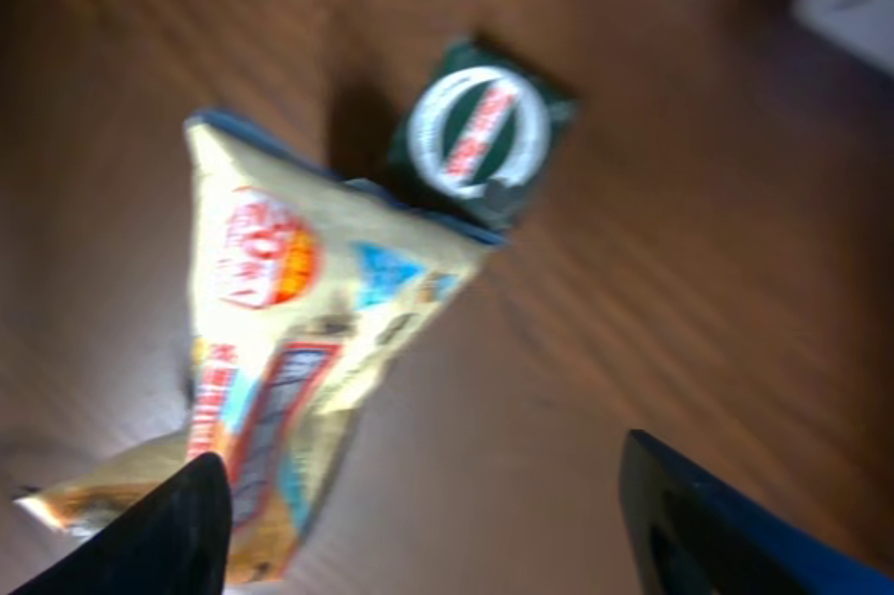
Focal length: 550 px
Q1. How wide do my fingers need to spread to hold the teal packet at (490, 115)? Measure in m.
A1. around 0.061 meters

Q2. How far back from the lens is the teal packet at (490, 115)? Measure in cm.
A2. around 23.8 centimeters

